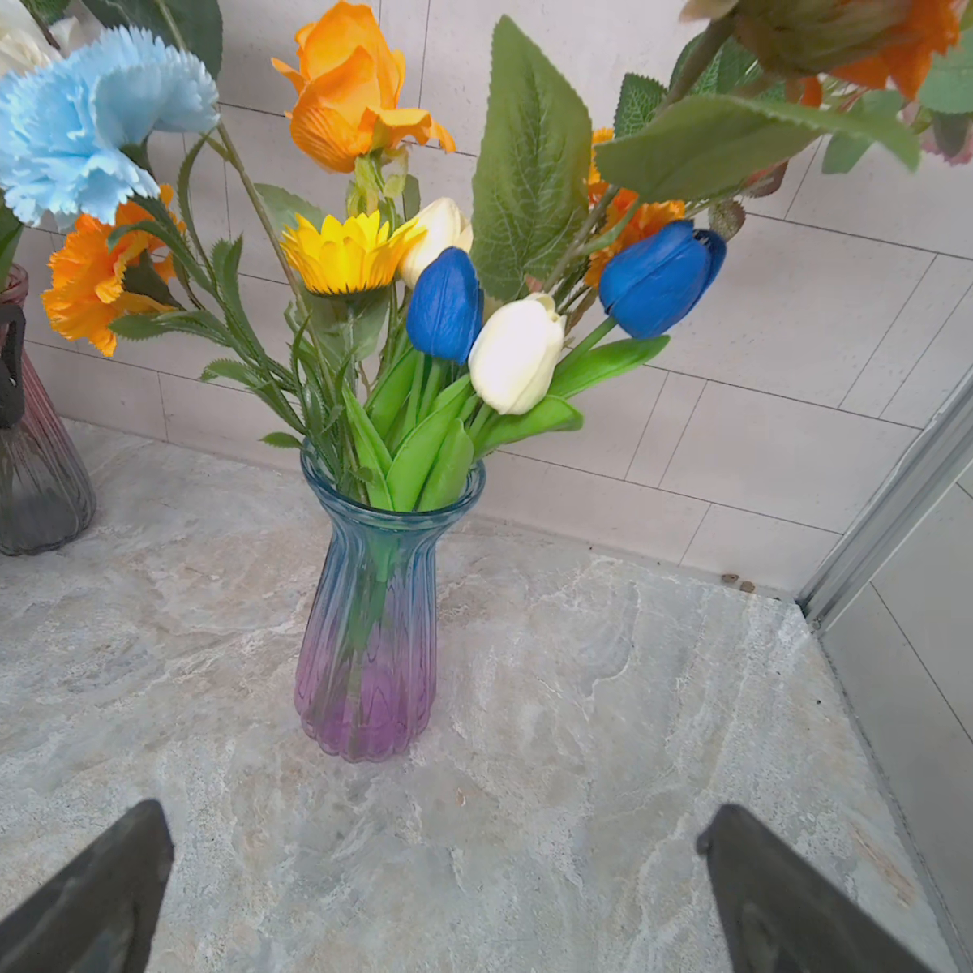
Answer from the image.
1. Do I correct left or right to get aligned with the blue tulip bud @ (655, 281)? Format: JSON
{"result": "right"}
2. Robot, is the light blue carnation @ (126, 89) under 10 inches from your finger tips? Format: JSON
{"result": true}
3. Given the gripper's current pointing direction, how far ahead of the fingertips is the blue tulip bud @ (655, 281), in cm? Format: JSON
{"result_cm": 15.0}
